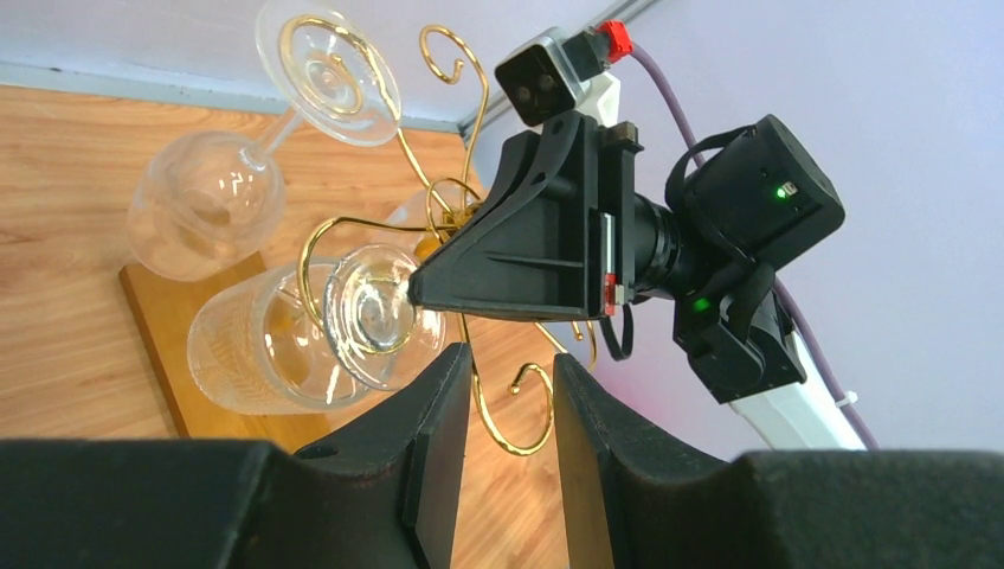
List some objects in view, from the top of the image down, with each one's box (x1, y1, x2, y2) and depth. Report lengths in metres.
1. clear wine glass: [188, 244, 445, 415]; 0.192 m
2. brown wooden board: [120, 254, 330, 452]; 0.429 m

